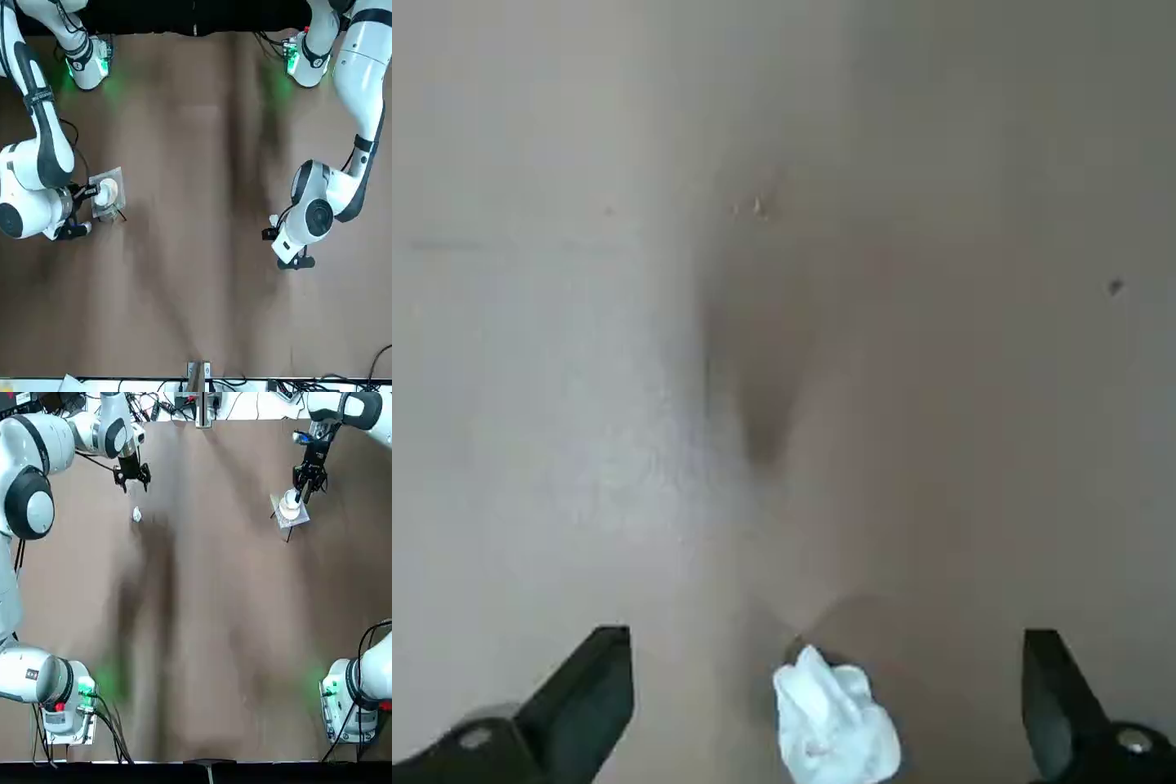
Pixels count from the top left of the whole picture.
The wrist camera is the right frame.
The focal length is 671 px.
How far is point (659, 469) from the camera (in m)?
0.20
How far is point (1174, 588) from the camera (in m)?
0.21
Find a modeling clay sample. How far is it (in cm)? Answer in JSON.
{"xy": [835, 729], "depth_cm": 20.7}
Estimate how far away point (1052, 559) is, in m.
0.21
